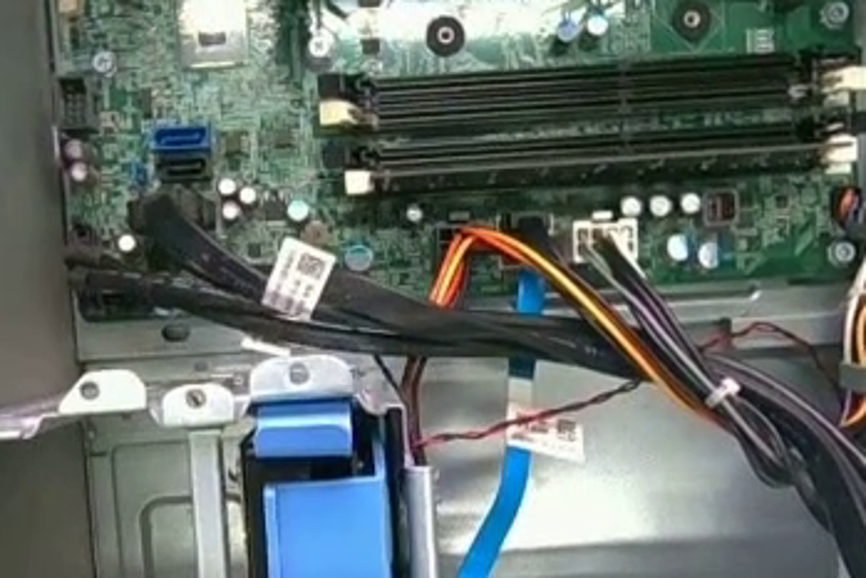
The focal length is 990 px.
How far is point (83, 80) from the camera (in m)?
0.30
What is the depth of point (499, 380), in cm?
32.9
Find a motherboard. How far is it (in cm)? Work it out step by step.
Position in the image: (366, 23)
Endpoints: (55, 43), (854, 43)
Apparent size = 854 - 55 = 799 px
True size ≈ 24.7 cm
Depth = focal length × true size / apparent size = 990 × 24.7 / 799 = 30.6 cm
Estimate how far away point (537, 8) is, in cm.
30.2
